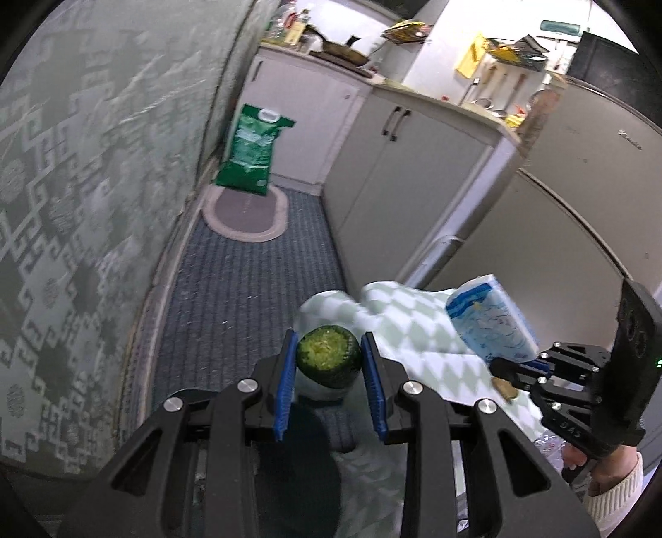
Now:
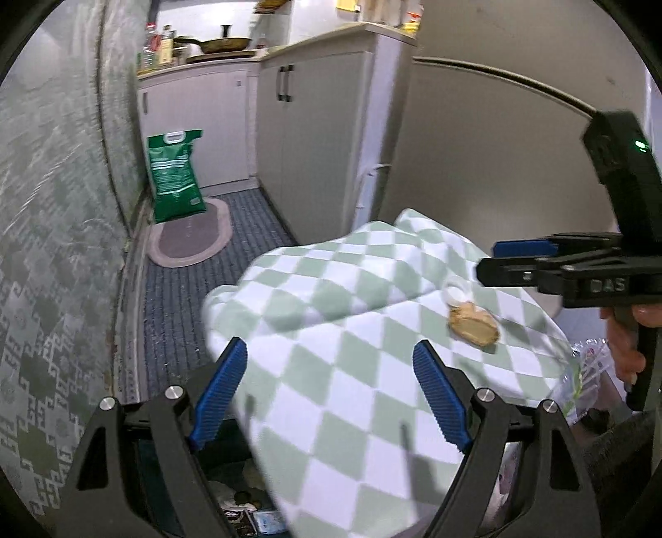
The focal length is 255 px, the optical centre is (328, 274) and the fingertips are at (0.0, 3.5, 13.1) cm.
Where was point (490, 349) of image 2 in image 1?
[508, 402]
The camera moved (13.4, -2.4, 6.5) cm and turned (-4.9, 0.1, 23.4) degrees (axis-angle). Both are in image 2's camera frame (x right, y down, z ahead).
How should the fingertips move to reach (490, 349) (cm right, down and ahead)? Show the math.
In image 1: (508, 402)
Lens distortion: too large to triangulate
Estimated depth ≈ 17.4 cm
Right of the camera ≈ 13.4 cm
Down from the camera ≈ 6.3 cm
Offset = (right, down, depth) - fingertips = (13.4, 6.3, 17.4) - (0.0, 3.5, 13.1) = (13.4, 2.8, 4.3) cm
Is that point where the fingertips would close? no
